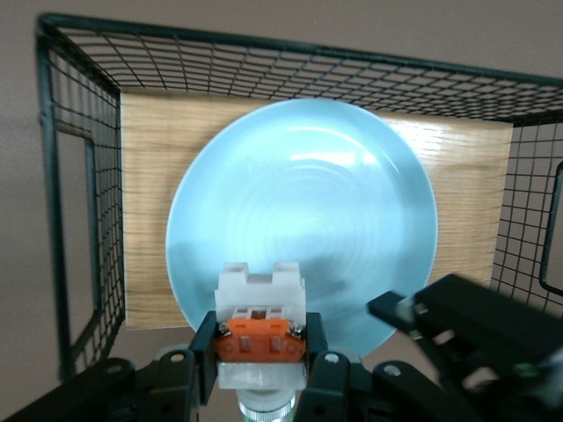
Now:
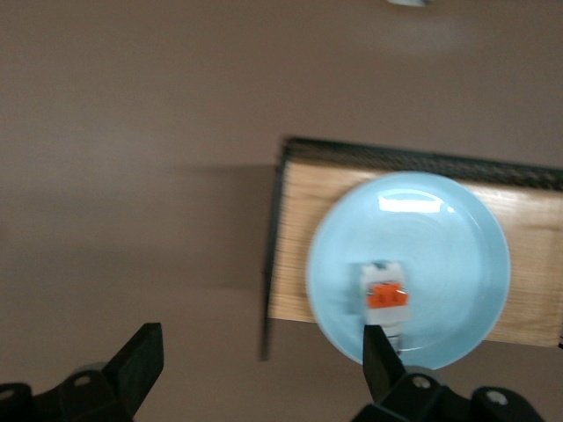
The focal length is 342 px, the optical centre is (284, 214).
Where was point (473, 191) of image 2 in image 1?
[389, 123]
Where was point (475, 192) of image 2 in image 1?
[392, 126]
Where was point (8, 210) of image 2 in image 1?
out of view
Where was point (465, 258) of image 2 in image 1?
[384, 214]
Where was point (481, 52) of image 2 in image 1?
out of view
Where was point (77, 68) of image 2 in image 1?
out of view
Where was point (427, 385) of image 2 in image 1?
on the gripper
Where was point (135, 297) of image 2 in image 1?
out of view
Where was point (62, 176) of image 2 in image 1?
out of view
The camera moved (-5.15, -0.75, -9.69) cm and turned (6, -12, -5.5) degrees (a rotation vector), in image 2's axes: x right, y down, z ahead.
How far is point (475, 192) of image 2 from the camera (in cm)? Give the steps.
Match in image 1: (392, 126)
Lens distortion: small
Without the rotation = (392, 126) rotated by (-6, 12, 5.5) degrees = (481, 172)
Disparity in y = 172 − 192 = -20 px
Pixels from centre = 172 − 214 = -42 px
Depth = (focal length × move down − pixels from centre × move ahead) / disparity = (342 × (-0.75) − (-42) × (-9.69)) / (-20) = (-256.5 − 406.98) / (-20) = -663.48 / (-20) = 33.2 cm
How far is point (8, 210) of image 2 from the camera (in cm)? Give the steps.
Match in image 1: out of view, so can't triangulate
Depth by eye ≈ 46.8 cm
